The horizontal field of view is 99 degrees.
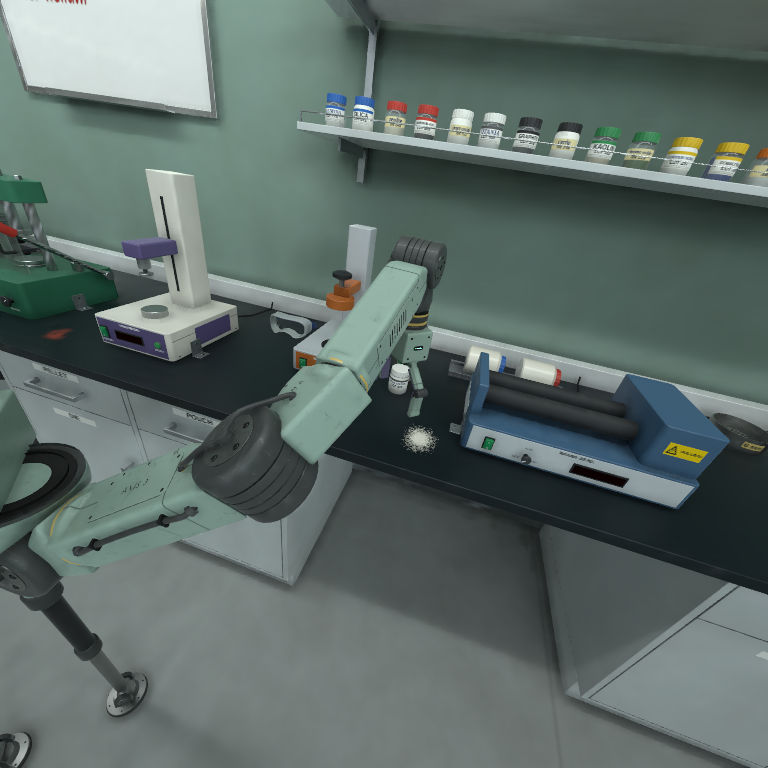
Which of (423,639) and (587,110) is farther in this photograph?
(423,639)

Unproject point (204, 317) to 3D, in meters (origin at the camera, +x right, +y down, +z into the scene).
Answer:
(-0.569, -0.211, 1.033)

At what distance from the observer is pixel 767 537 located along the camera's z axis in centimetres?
71.7

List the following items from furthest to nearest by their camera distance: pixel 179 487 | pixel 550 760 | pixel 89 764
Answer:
pixel 550 760, pixel 89 764, pixel 179 487

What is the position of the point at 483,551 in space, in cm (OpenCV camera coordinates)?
(46.6, 78.5, 152.9)

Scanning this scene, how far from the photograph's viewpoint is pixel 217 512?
32.5 cm

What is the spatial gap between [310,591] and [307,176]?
157.8 centimetres

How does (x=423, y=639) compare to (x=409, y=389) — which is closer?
(x=409, y=389)

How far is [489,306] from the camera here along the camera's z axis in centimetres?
124.2

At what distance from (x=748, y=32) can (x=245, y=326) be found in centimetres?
154.0

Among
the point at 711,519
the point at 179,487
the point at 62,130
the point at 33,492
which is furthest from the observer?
the point at 62,130

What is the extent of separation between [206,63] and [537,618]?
2375mm

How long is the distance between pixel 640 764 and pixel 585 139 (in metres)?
1.886

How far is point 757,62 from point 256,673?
2187mm

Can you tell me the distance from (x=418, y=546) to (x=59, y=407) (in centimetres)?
145.6

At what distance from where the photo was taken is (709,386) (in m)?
1.166

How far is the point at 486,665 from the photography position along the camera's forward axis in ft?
3.787

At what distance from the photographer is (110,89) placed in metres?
1.234

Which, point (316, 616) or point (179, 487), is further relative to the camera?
point (316, 616)

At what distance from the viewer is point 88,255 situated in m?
1.583

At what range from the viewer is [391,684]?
107.3 cm

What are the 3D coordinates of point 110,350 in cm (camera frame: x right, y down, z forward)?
(-82.0, -10.0, 97.8)

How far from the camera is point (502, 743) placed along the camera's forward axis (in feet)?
3.258
